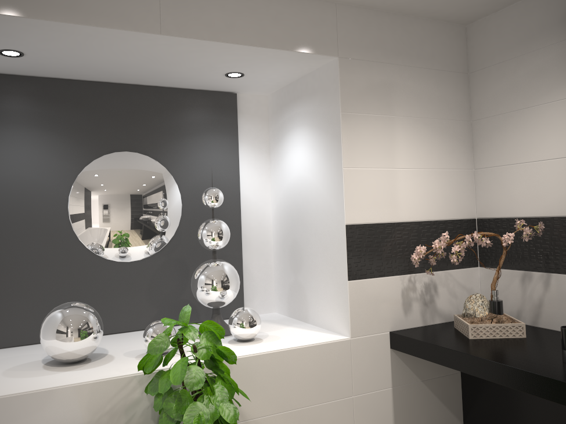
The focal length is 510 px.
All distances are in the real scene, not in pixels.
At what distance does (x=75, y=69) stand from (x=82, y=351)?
4.57 ft

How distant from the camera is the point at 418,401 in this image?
2723 millimetres

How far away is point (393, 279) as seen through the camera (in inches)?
105

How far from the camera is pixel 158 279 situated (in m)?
2.95

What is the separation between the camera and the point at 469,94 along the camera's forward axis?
2965 millimetres

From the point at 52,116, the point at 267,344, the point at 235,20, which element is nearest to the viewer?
the point at 235,20

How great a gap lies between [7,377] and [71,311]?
340 mm

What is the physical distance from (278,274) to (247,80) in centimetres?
120

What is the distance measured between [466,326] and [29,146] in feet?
7.79

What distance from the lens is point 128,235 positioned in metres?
2.84

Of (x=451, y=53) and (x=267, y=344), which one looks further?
(x=451, y=53)

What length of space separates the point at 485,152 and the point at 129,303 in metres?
2.16

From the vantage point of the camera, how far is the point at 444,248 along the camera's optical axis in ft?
9.31

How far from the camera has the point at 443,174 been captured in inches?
112

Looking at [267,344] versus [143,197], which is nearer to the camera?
[267,344]

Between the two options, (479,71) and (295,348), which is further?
(479,71)

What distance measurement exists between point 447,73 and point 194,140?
4.97 feet

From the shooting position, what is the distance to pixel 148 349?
1.89m

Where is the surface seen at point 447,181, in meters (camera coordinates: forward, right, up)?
(2.86, 0.92, 0.17)

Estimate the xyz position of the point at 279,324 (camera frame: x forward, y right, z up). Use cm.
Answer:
(293, -2, -64)

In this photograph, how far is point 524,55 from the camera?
2631 mm

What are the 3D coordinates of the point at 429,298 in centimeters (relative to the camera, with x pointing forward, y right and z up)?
(278, 79, -46)

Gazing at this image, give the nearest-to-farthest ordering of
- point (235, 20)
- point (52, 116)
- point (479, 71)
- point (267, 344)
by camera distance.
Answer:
1. point (235, 20)
2. point (267, 344)
3. point (52, 116)
4. point (479, 71)
